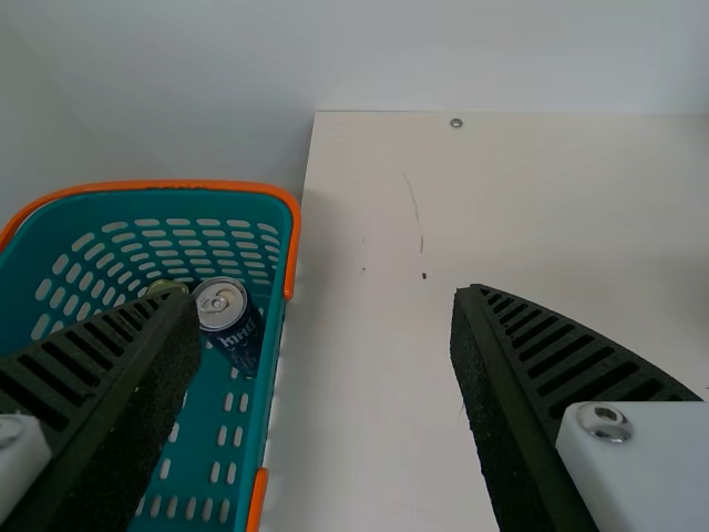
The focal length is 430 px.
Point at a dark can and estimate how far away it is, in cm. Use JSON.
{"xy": [229, 318], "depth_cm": 38.5}
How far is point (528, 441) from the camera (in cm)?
7.2
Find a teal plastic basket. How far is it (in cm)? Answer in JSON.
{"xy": [86, 254], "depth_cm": 45.2}
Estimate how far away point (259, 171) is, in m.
0.619
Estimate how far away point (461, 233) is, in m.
0.432
